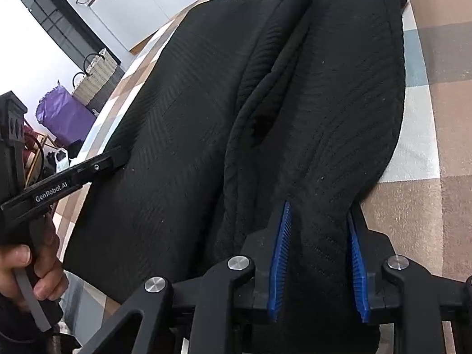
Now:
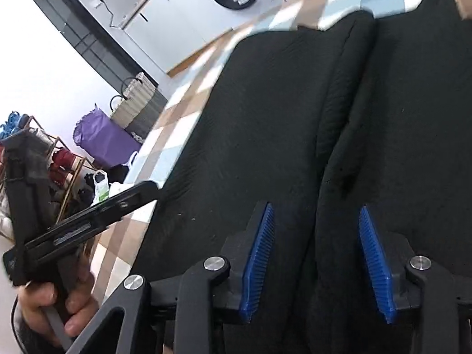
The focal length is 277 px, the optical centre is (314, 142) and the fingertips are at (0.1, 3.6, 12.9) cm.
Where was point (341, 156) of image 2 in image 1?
[257, 99]
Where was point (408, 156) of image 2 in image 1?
[320, 102]
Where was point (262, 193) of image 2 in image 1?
[189, 140]
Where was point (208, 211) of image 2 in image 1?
[146, 163]
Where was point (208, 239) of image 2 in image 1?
[144, 190]
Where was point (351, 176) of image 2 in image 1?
[266, 117]
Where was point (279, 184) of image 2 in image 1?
[203, 133]
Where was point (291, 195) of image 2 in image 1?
[211, 137]
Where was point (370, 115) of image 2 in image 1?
[294, 66]
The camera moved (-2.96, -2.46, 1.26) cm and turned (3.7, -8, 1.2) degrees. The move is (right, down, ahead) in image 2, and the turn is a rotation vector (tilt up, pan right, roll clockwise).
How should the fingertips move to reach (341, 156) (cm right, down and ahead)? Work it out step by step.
Match in image 1: (257, 99)
Lens distortion: small
Corrected for the turn = (257, 99) rotated by (-3.7, 8, -1.2) degrees = (296, 119)
Shift in x = 296 - 341 = -45 px
Pixels from centre = 296 - 314 = -18 px
Depth = (focal length · move right - pixels from centre · move ahead) / shift = (277 · (-2.96) - (-18) · 1.26) / (-45) = (-819.92 - (-22.68)) / (-45) = -797.24 / (-45) = 17.7 cm
Right of the camera = (x - centre x) · depth / focal length = (341 - 314) · 17.7 / 277 = 1.7 cm
Down from the camera = (y - centre y) · depth / focal length = (156 - 142) · 17.7 / 277 = 0.9 cm
From the fingertips = (right, down, depth) - fingertips = (1.7, 0.9, 17.7) - (0.1, 3.6, 12.9) = (1.6, -2.7, 4.8) cm
Between the fingers? no
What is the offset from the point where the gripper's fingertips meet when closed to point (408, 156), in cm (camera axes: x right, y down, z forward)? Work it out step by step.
Match in image 1: (320, 102)
Lens distortion: small
Corrected for the turn = (320, 102) rotated by (-3.7, 8, -1.2) degrees = (358, 119)
Shift in x = 358 - 408 = -50 px
Pixels from centre = 358 - 314 = 44 px
Depth = (focal length · move right - pixels from centre · move ahead) / shift = (277 · (-2.96) - 44 · 1.26) / (-50) = (-819.92 - 55.44) / (-50) = -875.36 / (-50) = 17.5 cm
Right of the camera ≈ 6.2 cm
Down from the camera ≈ 1.0 cm
From the fingertips = (right, down, depth) - fingertips = (6.2, 1.0, 17.5) - (0.1, 3.6, 12.9) = (6.1, -2.6, 4.6) cm
Between the fingers? no
